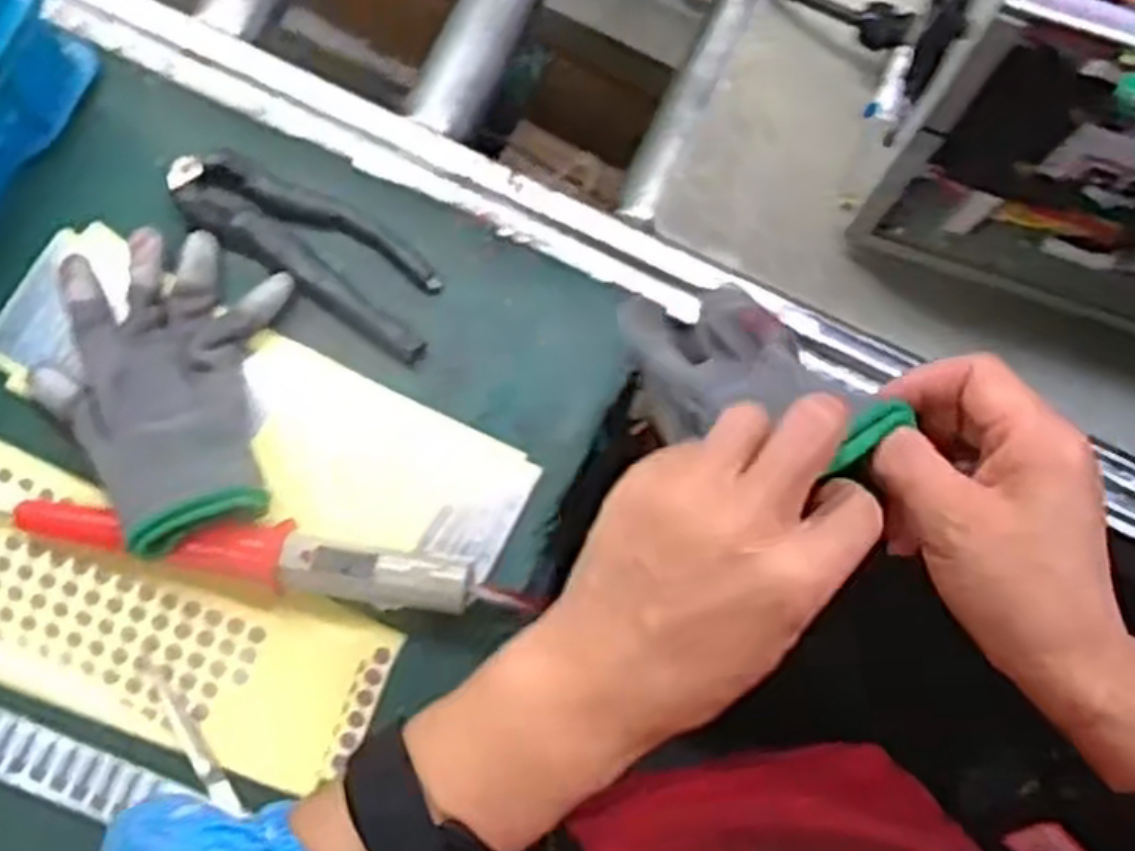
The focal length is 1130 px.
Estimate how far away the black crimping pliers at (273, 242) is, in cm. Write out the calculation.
Edges: (166, 182), (427, 345)
Real size across the view ≈ 17.8 cm
Size in pixels = sqrt((427 - 166)^2 + (345 - 182)^2) = 308 px
Distance from the camera = focal length * real size / size in pixels = 1130 * 17.8 / 308 = 65.3 cm
